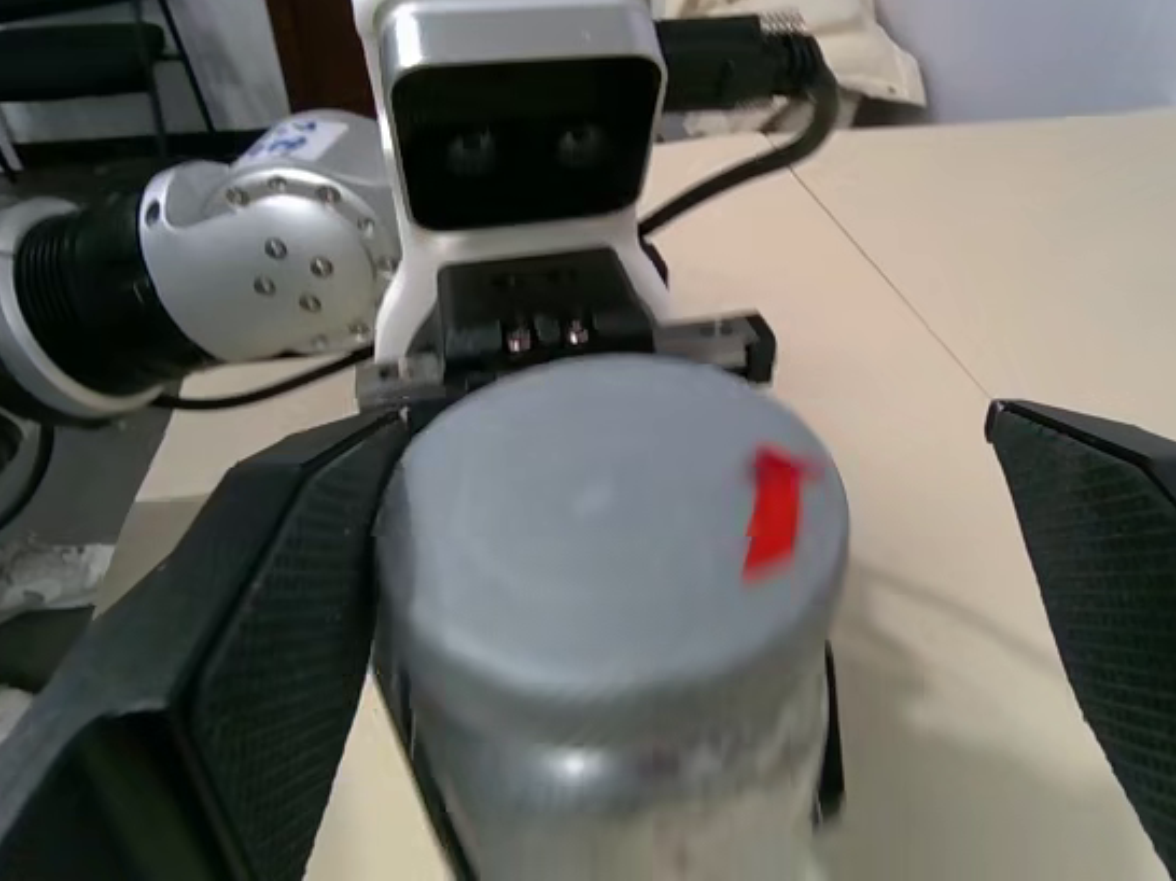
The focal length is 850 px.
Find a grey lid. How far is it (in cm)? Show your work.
Position in the image: (563, 524)
Opposite edges: (382, 565), (846, 527)
Size in pixels = √((846 - 382)² + (565 - 527)²) = 466 px
True size ≈ 4.6 cm
Depth = focal length × true size / size in pixels = 850 × 4.6 / 466 = 8.4 cm
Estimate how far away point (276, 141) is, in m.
0.22
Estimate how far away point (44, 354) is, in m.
0.23
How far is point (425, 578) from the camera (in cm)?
8.1
